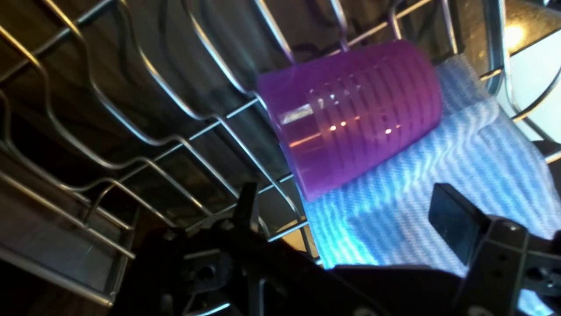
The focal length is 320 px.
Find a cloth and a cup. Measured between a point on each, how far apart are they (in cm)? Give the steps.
Cloth: at (394, 228), depth: about 18.3 cm
Cup: at (355, 114), depth: about 15.6 cm
Gap in the image plane: about 6.8 cm
Depth gap = 18.3 - 15.6 = 2.7 cm
Distance = sqrt(gap in the image plane^2 + depth gap^2) = sqrt(6.8^2 + 2.7^2) = 7.3 cm
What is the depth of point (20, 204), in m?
0.186
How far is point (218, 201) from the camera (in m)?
0.274
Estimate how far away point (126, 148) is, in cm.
22.6
